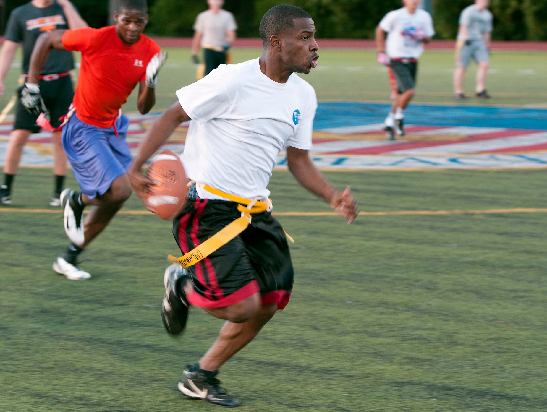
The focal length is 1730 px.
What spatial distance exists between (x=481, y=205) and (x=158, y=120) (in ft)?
33.4

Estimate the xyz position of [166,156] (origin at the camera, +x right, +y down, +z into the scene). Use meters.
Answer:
(-0.51, -0.24, 8.33)

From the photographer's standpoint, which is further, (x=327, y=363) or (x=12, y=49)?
(x=12, y=49)

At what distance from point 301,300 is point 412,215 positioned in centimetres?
547

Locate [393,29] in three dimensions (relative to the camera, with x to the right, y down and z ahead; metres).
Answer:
(1.89, -2.76, 27.15)

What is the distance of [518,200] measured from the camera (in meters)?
18.5

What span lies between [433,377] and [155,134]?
206 centimetres

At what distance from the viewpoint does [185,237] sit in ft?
27.2

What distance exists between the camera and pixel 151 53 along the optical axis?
12.6 m

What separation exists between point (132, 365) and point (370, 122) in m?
22.1

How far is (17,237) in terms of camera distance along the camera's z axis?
1517 centimetres

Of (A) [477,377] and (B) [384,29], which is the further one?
(B) [384,29]

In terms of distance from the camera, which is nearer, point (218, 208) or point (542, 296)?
point (218, 208)

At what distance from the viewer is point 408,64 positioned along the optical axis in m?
26.9

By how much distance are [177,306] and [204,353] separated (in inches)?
42.7

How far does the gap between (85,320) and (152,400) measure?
2.49 m

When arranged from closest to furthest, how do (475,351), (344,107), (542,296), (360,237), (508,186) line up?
(475,351) < (542,296) < (360,237) < (508,186) < (344,107)

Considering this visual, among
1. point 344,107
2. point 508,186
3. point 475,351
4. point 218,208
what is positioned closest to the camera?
point 218,208

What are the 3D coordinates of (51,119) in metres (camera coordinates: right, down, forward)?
(-2.20, -0.86, 17.12)

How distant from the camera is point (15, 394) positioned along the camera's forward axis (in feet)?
27.6

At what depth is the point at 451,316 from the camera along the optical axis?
11.1m

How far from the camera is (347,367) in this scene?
30.5 ft

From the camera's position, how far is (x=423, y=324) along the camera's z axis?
425 inches
